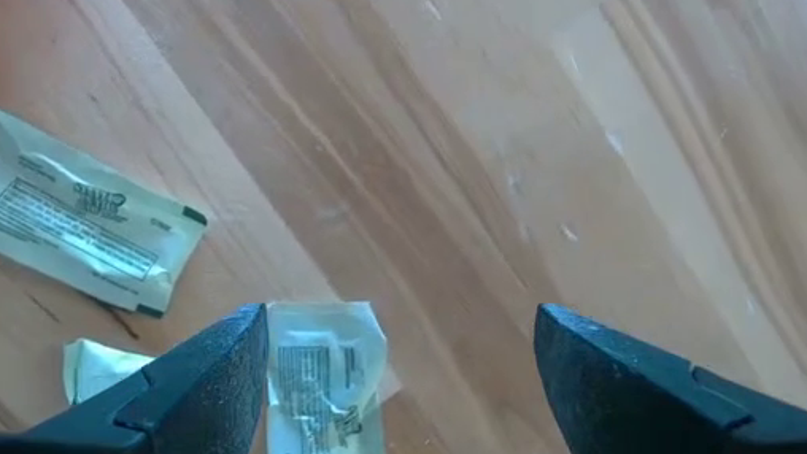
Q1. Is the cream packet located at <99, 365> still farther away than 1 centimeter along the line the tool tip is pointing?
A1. yes

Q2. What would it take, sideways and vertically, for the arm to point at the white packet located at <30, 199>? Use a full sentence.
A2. The gripper is lined up with the white packet located at <30, 199> once it moves 9.5 centimeters to the left and 1.8 centimeters up.

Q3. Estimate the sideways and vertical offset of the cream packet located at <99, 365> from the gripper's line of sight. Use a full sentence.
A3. Before approaching the cream packet located at <99, 365>, the arm must first move 7.9 centimeters to the left and 2.5 centimeters down.

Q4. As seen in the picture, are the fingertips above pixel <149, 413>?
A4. Yes.

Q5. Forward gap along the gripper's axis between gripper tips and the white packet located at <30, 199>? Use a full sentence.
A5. The remaining forward travel before the fingers are even with the white packet located at <30, 199> is 3.2 centimeters.

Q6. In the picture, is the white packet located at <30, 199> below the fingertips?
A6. No.

